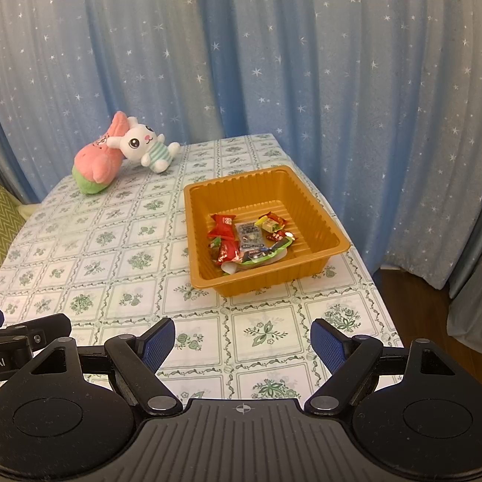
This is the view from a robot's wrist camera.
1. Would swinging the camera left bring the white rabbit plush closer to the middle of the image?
yes
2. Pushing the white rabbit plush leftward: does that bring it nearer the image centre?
no
